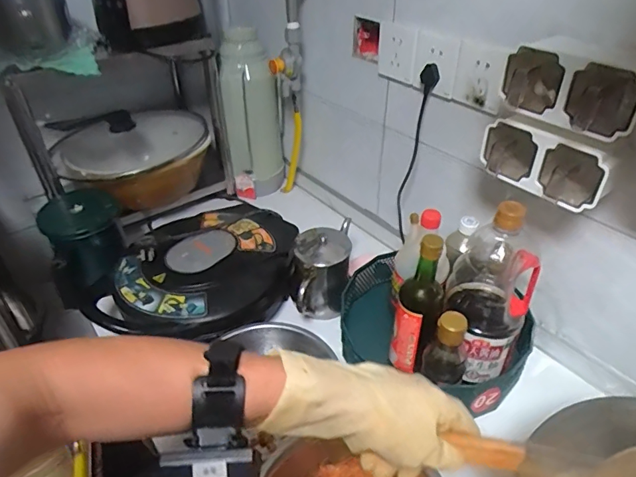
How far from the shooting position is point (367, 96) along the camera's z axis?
1.138 meters

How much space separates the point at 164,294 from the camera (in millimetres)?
756

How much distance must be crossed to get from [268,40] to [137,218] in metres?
0.522

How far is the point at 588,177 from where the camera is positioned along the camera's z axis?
0.571 metres

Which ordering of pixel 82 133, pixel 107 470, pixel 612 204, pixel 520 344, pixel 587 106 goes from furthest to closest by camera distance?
pixel 82 133
pixel 107 470
pixel 520 344
pixel 612 204
pixel 587 106

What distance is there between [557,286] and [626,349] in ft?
0.446

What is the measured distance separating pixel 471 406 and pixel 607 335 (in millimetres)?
262

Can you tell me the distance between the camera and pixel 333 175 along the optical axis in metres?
1.252

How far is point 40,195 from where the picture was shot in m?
1.080

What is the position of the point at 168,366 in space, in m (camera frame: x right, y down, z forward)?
(-0.104, 0.090, 0.326)

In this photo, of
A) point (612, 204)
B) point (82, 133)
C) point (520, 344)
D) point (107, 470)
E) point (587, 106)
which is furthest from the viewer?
point (82, 133)

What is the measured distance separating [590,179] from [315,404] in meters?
0.456

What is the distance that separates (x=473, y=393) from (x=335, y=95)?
74.5cm

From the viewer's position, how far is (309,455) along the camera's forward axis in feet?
1.933

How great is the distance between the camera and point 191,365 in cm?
32.8

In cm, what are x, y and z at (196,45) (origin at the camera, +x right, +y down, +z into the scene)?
(-25.3, -40.2, 97.0)

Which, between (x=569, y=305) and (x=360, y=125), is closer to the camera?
(x=569, y=305)

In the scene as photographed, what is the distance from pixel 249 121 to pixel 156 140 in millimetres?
234

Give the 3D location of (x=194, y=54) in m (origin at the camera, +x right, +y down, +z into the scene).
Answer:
(-0.266, -0.395, 0.998)

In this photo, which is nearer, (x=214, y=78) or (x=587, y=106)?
(x=587, y=106)

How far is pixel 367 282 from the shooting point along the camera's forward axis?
886mm

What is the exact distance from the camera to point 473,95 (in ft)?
2.400

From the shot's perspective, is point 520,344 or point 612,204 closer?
point 612,204
